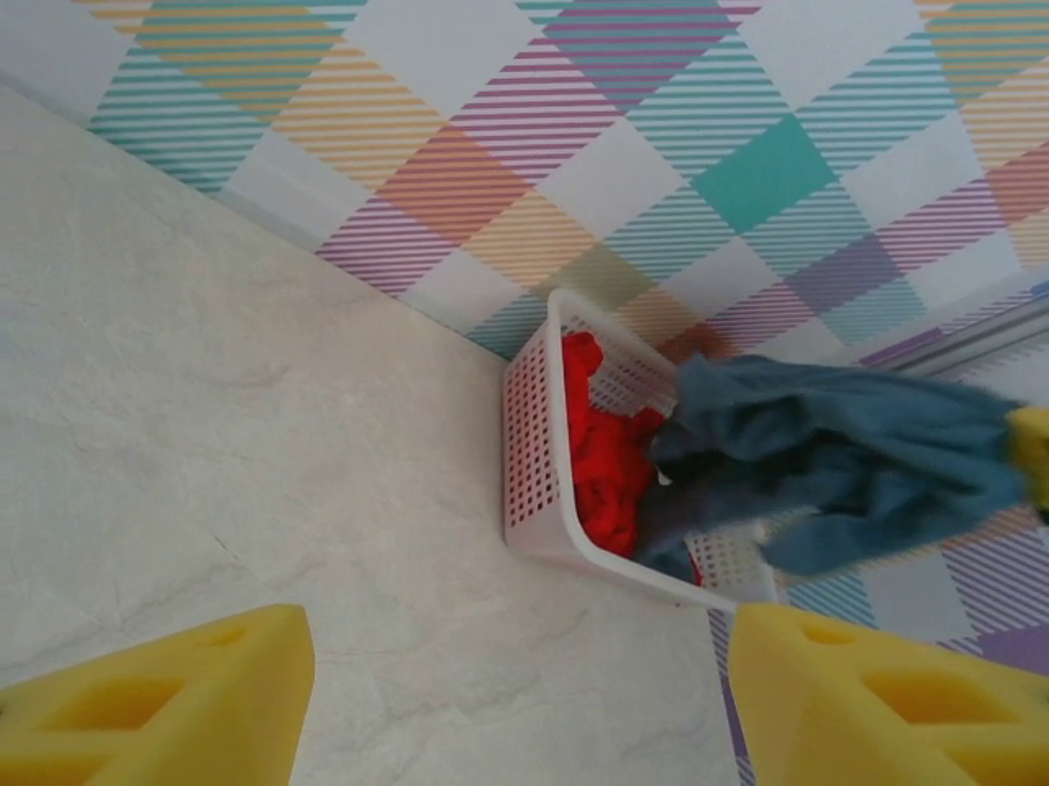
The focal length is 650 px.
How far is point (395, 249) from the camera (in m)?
0.547
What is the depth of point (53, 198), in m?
0.388
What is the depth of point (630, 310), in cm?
64.3
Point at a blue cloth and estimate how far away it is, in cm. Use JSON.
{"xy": [897, 457], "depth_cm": 44.1}
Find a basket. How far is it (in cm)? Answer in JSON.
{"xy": [635, 375], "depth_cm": 70.7}
